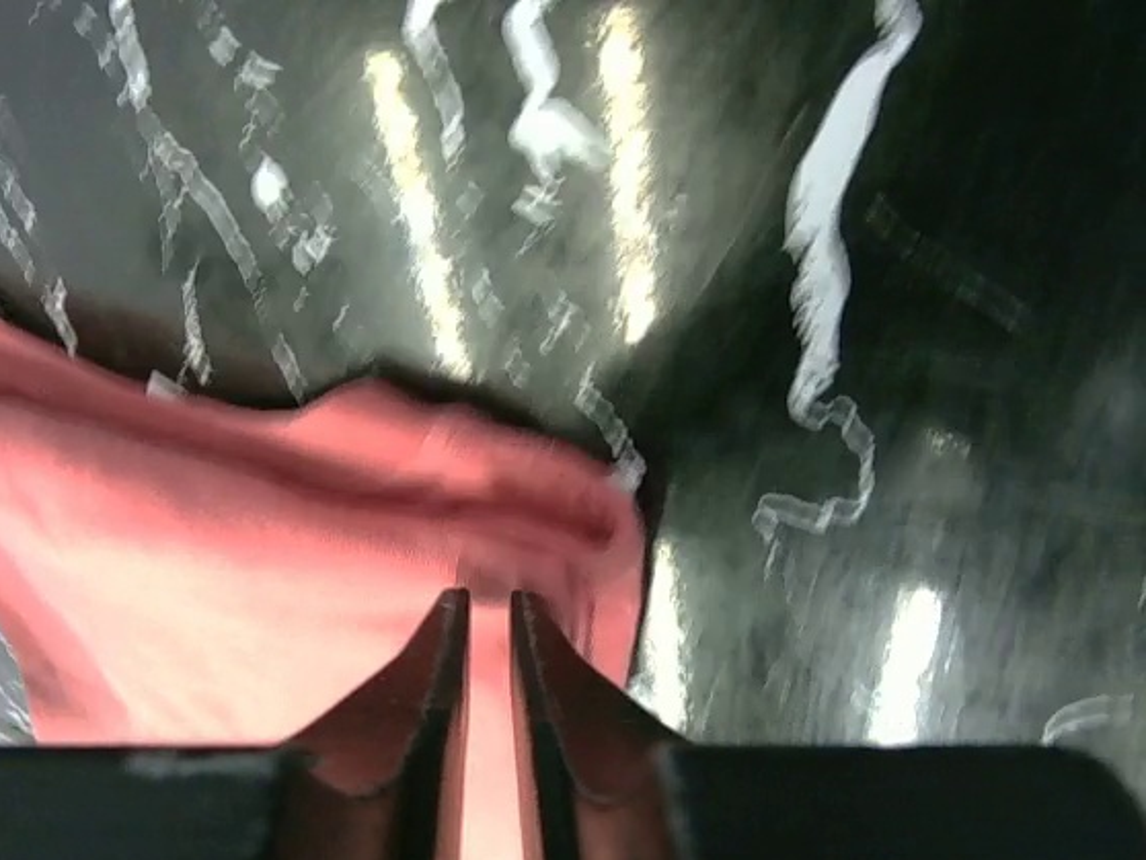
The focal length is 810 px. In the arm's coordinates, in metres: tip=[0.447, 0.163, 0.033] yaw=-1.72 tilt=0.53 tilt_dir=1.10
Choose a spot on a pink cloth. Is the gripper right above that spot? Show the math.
Pink cloth: pixel (194, 569)
Going straight down, the gripper lands at: (487, 606)
Error right in the picture: about -0.067 m
Error up in the picture: about -0.012 m, after correcting for the viewing angle (in raw pixels, the point is above the landing spot)
Picture right, in the arm's axes = (cos(yaw), sin(yaw)) = (cos(-1.72), sin(-1.72)) = (-0.149, -0.989)
Picture up, in the arm's axes = (-sin(yaw), cos(yaw)) = (0.989, -0.149)
Move = error right * picture right + error up * picture up = -0.067 * (-0.149, -0.989) + (-0.012) * (0.989, -0.149) = (-0.002, 0.068) m
New position = tip + move = (0.447, 0.163) + (-0.002, 0.068) = (0.445, 0.231) m
Distance to move = sqrt((-0.002)^2 + 0.068^2) = 0.068 m
Lined up (within 0.02 m)? 0.068 >= 0.02, so no
